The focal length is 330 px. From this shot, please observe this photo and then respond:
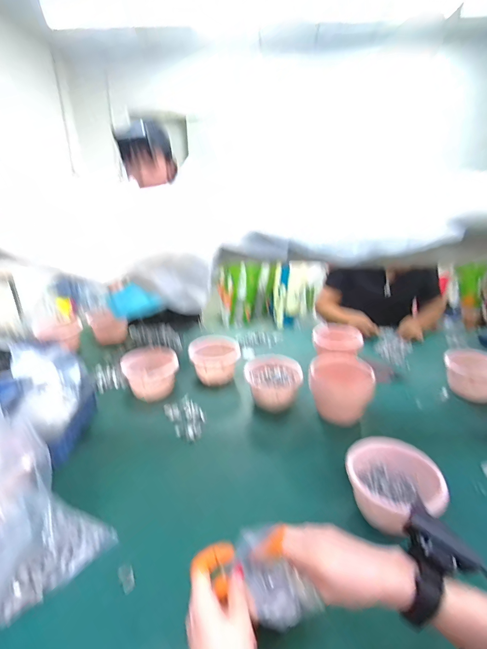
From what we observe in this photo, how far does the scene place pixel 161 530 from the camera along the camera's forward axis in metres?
0.557

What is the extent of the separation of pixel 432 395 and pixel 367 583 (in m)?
0.740

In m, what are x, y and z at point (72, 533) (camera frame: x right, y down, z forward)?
(-0.273, 0.333, 0.522)

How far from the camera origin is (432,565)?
0.335m

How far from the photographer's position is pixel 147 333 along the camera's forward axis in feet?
4.054

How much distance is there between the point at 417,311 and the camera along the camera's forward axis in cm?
161.6

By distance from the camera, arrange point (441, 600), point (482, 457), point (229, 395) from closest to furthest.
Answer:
point (441, 600) < point (482, 457) < point (229, 395)

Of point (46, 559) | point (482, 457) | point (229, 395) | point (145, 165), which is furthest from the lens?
point (145, 165)

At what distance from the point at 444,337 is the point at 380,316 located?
480mm

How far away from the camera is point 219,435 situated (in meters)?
0.788

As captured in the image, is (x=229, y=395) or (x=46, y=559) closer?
(x=46, y=559)

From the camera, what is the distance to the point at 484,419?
2.697 ft

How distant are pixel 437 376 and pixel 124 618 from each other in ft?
3.220

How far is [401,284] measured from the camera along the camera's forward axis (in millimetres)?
1525

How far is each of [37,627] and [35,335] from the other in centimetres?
89.7

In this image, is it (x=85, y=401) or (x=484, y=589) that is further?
(x=85, y=401)

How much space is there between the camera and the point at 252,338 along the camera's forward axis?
4.100ft

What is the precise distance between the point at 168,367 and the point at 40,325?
0.533 m

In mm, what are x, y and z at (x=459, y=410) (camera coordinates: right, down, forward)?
(573, 228, 872)

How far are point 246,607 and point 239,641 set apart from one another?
0.111 ft

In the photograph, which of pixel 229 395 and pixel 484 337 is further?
pixel 484 337

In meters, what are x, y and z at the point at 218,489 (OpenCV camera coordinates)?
(-0.046, 0.307, 0.613)

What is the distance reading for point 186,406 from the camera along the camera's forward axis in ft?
2.816
